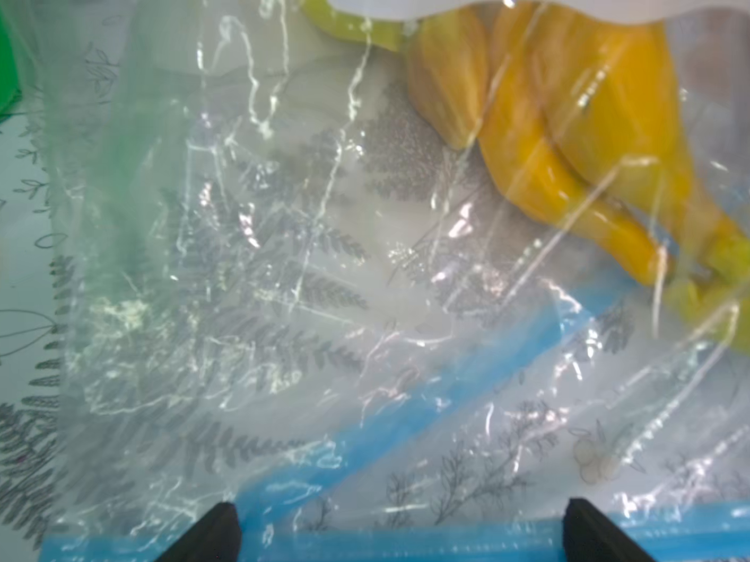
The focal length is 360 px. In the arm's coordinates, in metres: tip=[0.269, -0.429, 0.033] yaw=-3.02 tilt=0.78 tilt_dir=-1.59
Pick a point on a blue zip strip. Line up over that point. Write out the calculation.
Blue zip strip: pixel (405, 544)
Where the gripper would land: (388, 505)
Error right in the image: about 0.005 m
Error up in the image: about -0.010 m
Image right, in the arm's axes = (cos(yaw), sin(yaw)) = (cos(-3.02), sin(-3.02)) = (-0.993, -0.121)
Image up, in the arm's axes = (-sin(yaw), cos(yaw)) = (0.121, -0.993)
Move = error right * image right + error up * image up = 0.005 * (-0.993, -0.121) + (-0.010) * (0.121, -0.993) = (-0.006, 0.009) m
Goal = tip + move = (0.269, -0.429) + (-0.006, 0.009) = (0.263, -0.420) m
Length of the move = sqrt((-0.006)^2 + 0.009^2) = 0.011 m
Lined up before moving (within 0.02 m)? 0.011 < 0.02, so yes
